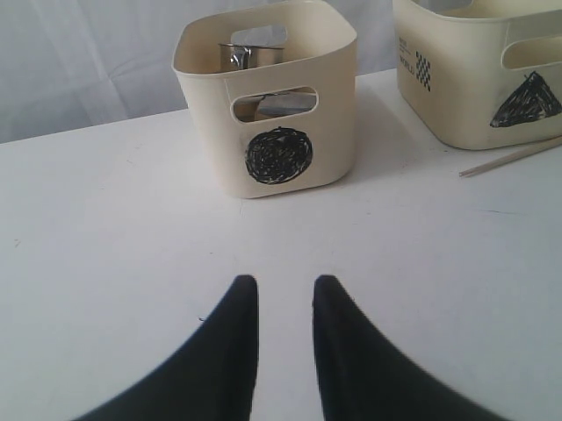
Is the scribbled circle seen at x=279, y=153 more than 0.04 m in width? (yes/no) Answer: yes
